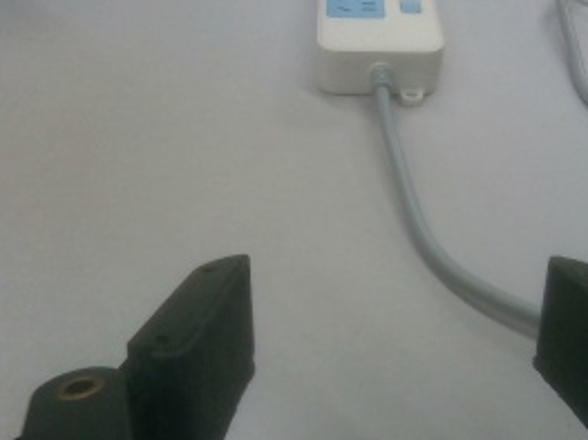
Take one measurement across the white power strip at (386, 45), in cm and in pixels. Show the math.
Physical span: about 6.8 cm
Edges: (318, 45), (443, 45)
Span in the image = 443 - 318 = 125 px
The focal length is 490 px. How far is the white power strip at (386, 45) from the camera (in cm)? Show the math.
Depth = focal length * physical span / span in the image = 490 * 6.8 / 125 = 26.7 cm
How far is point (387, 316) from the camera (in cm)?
19.5
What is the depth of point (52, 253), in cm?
20.9
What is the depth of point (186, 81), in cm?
28.7
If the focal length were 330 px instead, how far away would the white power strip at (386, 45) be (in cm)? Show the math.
Depth = focal length * physical span / span in the image = 330 * 6.8 / 125 = 18.0 cm
